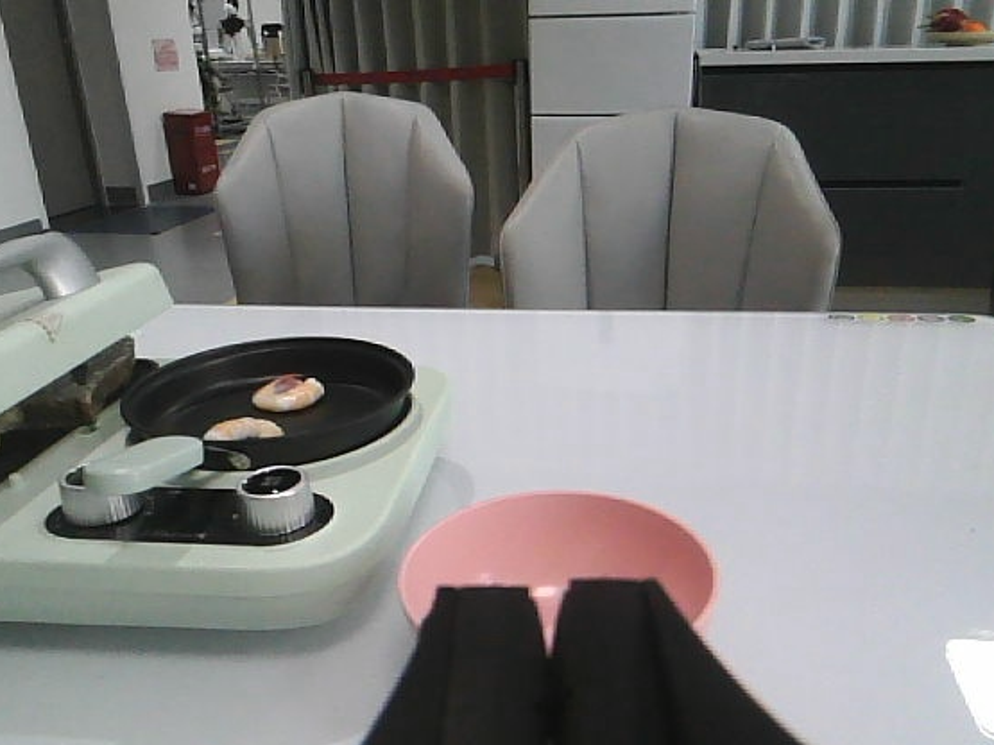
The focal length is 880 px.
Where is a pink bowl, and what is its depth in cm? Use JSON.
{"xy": [561, 557], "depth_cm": 42.3}
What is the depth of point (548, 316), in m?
0.899
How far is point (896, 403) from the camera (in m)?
0.671
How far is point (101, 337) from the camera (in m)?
0.505
